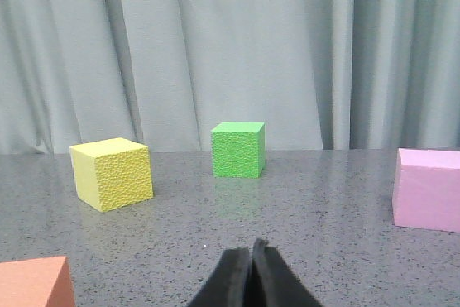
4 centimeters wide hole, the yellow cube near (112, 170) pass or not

No.

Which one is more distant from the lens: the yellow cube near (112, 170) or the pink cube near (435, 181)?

yellow cube

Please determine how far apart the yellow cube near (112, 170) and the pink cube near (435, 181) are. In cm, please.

30.7

